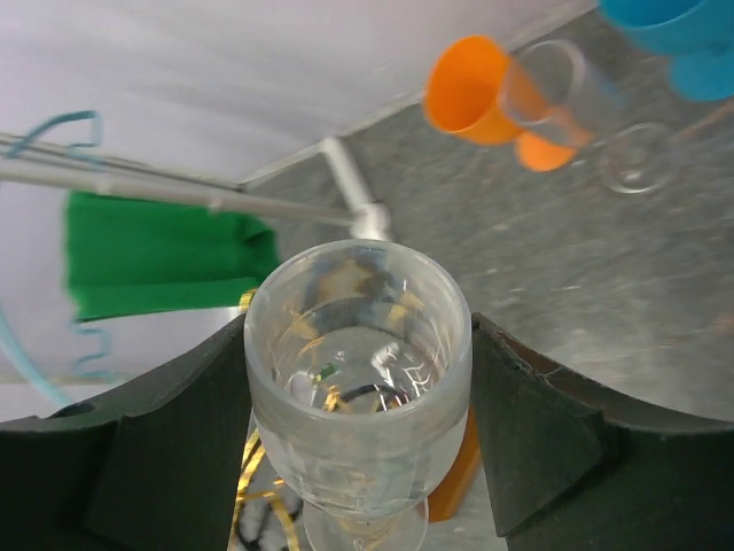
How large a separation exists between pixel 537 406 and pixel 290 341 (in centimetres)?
8.6

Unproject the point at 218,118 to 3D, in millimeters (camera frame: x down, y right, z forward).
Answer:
(-246, -231, 694)

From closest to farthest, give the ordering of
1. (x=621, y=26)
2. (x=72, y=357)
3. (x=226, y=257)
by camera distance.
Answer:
1. (x=621, y=26)
2. (x=226, y=257)
3. (x=72, y=357)

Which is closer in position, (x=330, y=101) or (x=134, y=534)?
(x=134, y=534)

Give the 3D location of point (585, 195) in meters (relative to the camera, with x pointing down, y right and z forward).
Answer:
(-0.084, 0.227, 0.462)

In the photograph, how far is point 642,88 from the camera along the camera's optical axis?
0.43 metres

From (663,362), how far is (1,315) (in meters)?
0.95

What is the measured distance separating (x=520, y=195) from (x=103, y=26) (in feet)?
1.64

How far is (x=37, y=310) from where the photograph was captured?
0.78m

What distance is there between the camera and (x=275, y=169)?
913 mm

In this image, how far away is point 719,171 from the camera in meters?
0.38

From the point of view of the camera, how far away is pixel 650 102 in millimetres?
422

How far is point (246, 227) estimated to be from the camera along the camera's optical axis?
65.3 centimetres

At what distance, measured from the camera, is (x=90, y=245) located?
20.42 inches

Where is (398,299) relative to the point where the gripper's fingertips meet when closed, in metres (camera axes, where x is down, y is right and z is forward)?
(-0.010, 0.012, 0.000)

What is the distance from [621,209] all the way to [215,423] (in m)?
0.45

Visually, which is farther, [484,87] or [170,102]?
[170,102]

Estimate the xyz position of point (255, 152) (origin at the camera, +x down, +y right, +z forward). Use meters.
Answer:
(-0.230, -0.206, 0.824)

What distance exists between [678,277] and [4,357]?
3.135 ft

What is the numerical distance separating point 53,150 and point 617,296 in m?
0.79

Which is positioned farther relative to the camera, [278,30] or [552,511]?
[278,30]

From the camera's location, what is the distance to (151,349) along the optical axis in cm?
89.9

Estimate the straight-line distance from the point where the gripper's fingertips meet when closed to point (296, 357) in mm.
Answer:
24

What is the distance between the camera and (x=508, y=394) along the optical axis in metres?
0.10

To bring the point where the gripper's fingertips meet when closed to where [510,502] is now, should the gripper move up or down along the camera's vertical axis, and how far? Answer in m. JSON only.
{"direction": "down", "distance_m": 0.033}

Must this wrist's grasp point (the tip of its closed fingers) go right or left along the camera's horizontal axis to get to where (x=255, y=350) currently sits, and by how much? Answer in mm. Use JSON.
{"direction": "left", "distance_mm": 28}

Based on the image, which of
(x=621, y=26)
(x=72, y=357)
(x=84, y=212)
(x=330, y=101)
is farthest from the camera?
(x=72, y=357)
